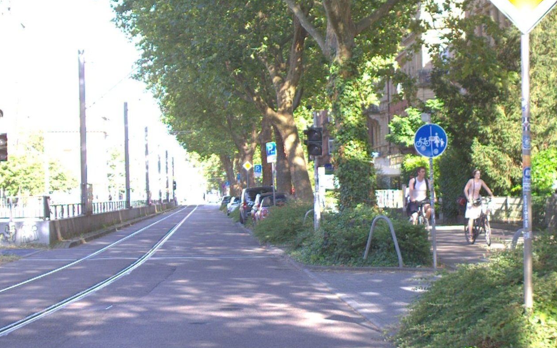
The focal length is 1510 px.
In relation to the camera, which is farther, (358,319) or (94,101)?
(94,101)

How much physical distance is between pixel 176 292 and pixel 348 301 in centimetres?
390

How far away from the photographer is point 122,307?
21.3 metres

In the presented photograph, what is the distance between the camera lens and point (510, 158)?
4793cm

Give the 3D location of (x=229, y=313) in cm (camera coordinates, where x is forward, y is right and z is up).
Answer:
(2019, -66, -185)

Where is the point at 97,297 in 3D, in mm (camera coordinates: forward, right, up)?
(23559, -2836, -1914)

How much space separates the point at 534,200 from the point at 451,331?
1323 inches

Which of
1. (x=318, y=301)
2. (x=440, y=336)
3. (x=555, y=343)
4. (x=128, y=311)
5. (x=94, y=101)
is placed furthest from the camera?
(x=94, y=101)

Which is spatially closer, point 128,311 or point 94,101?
point 128,311

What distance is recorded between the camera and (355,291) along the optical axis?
24.0 metres

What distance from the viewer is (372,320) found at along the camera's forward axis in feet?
61.2

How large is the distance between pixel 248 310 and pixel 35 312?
9.43 feet

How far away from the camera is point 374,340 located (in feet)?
53.6

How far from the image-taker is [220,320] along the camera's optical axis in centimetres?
1867

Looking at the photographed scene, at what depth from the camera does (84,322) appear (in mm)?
18558

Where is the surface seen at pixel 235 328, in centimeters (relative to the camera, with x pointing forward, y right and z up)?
(1783, -51, -181)

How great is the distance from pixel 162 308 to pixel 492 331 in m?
9.81

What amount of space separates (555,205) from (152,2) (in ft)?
54.3

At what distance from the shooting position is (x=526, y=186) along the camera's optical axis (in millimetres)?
51512

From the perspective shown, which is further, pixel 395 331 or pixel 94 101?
pixel 94 101

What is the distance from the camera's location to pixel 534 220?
147 feet

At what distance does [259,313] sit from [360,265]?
845 centimetres

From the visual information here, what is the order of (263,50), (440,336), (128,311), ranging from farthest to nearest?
(263,50)
(128,311)
(440,336)
